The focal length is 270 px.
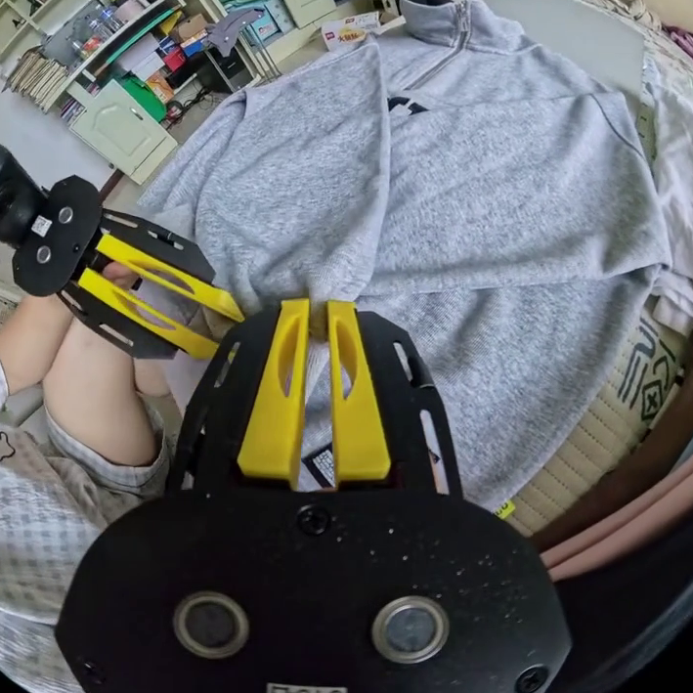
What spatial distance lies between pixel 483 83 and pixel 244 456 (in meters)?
0.484

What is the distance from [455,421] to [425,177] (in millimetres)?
221

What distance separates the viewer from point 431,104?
256 millimetres

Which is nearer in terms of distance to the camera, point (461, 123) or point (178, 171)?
point (461, 123)

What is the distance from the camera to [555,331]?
188mm

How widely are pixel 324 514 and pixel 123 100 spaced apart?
92.48 inches

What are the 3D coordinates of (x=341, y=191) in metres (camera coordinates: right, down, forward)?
(-0.002, -0.152, 0.242)

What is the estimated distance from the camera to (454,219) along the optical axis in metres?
0.218

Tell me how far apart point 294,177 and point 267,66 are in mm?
2144

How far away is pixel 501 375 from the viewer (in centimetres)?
19.3

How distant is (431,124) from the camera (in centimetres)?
24.2

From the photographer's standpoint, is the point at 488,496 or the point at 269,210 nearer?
the point at 488,496

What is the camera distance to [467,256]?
21.1 centimetres

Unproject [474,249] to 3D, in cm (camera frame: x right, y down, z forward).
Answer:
(11.1, -7.8, 21.1)

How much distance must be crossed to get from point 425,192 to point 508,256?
0.320ft

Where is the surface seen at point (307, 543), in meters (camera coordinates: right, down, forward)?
(-0.006, 0.038, 0.045)

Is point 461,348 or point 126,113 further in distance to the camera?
point 126,113

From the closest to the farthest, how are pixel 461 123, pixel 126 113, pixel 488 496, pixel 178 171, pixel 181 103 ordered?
pixel 488 496 → pixel 461 123 → pixel 178 171 → pixel 126 113 → pixel 181 103

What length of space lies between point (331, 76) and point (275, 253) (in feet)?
1.245

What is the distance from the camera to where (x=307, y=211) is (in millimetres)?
247

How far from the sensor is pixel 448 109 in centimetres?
24.2

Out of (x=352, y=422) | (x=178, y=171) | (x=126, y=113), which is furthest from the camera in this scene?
(x=126, y=113)

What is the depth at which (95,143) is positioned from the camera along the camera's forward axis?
985 mm
